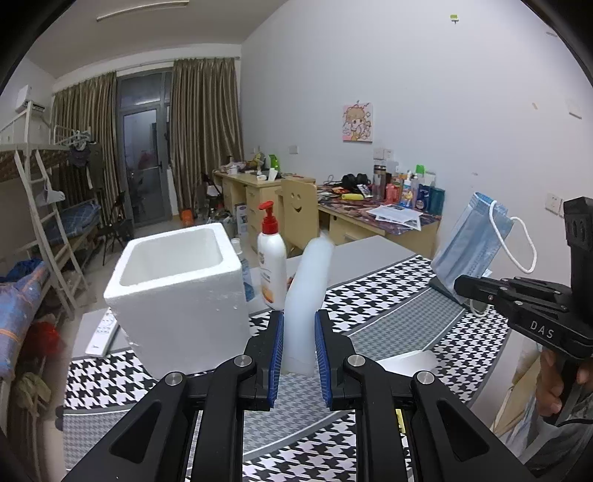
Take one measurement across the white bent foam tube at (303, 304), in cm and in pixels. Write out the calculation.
Real span ≈ 2.1 cm
Edge pixels: (285, 302), (320, 307)
Span in the image = √((320 - 285)² + (307 - 302)²) = 35 px
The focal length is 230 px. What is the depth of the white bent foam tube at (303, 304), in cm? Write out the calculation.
Depth = focal length · real span / span in the image = 230 · 2.1 / 35 = 13.8 cm
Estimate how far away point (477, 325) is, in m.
0.355
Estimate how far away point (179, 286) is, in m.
0.222
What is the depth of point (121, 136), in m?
2.393
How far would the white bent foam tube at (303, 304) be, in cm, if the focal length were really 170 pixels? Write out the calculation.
Depth = focal length · real span / span in the image = 170 · 2.1 / 35 = 10.2 cm
